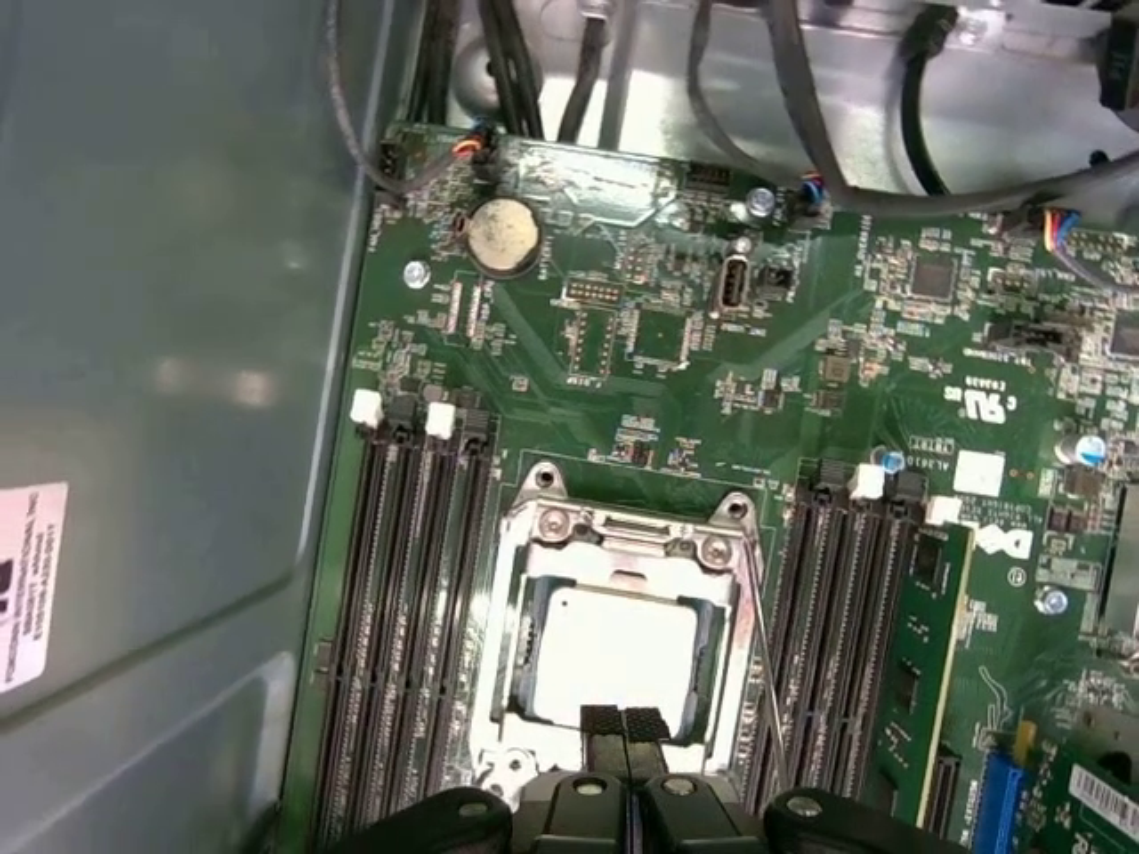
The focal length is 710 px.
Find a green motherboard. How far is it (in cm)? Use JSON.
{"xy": [896, 386], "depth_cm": 20.0}
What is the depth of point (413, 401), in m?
0.187
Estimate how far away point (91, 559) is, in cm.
11.3
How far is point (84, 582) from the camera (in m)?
0.112
